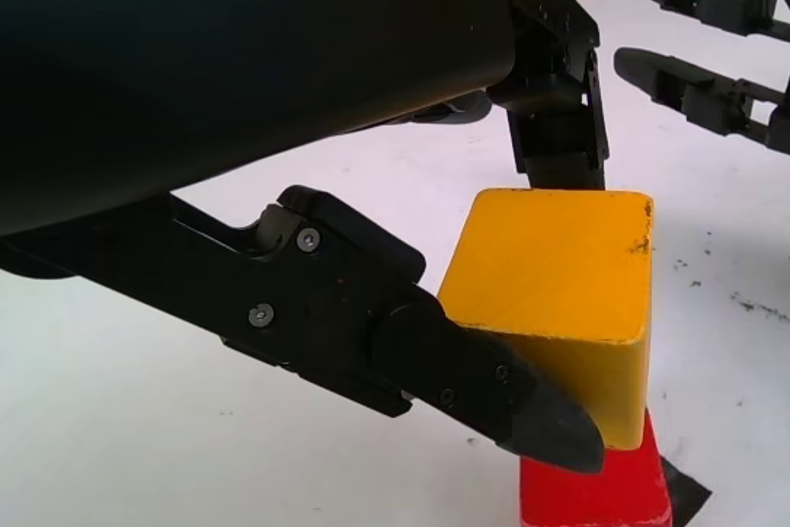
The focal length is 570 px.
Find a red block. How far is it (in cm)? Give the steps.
Location: (597, 513)
Edge pixels: (520, 484), (667, 484)
Size in pixels = 667 - 520 = 147 px
True size: about 4.5 cm
Distance from the camera = focal length * true size / size in pixels = 570 * 4.5 / 147 = 17.4 cm
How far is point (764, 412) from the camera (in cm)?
23.0
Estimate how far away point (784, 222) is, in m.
0.296
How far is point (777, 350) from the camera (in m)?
0.247
